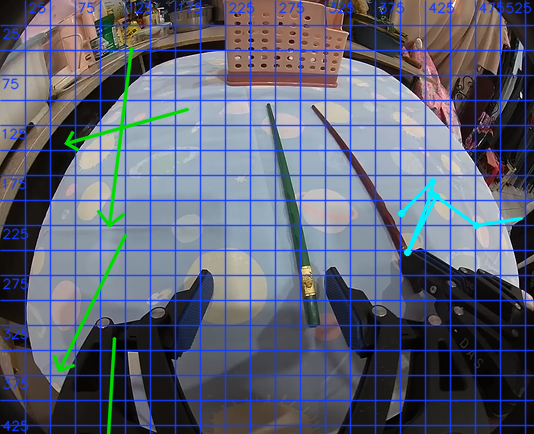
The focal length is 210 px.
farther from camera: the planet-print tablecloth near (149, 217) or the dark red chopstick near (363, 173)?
The dark red chopstick.
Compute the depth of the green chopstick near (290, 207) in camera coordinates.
About 156 millimetres.
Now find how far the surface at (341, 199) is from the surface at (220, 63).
About 384 millimetres.
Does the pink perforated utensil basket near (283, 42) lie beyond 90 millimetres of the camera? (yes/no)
Yes.
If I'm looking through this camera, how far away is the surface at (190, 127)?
About 206 millimetres.
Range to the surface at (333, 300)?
About 101 millimetres.
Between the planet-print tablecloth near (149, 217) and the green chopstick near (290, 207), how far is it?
About 113 millimetres.
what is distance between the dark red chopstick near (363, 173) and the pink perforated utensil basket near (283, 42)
About 218 millimetres.
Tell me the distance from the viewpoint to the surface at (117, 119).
About 226 millimetres.
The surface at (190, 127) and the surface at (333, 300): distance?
About 219 millimetres.
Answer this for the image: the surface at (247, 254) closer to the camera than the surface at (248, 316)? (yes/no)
No.
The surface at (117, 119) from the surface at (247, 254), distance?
About 294 millimetres.
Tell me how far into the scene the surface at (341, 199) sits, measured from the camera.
About 163 millimetres.
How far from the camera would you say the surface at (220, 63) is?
About 334 millimetres.
